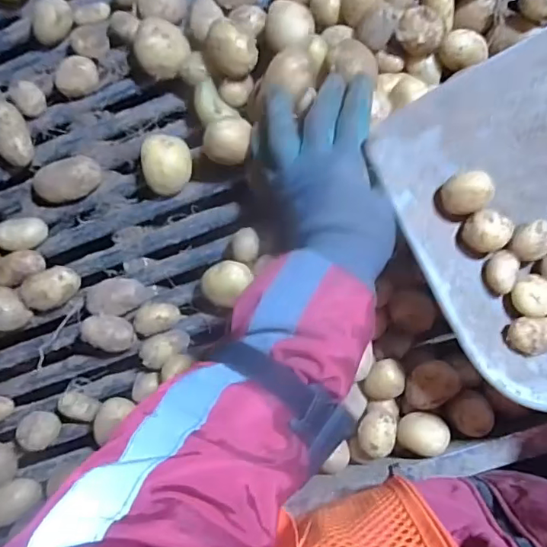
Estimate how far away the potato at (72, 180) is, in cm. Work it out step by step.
Opposite edges: (33, 191), (102, 169)
Real span ≈ 7.2 cm
Span in the image = √((102 − 33)² + (191 − 169)²) = 72 px
Focal length ≈ 540 px
Depth = focal length × real span ÷ span in the image = 540 × 7.2 ÷ 72 = 54.0 cm
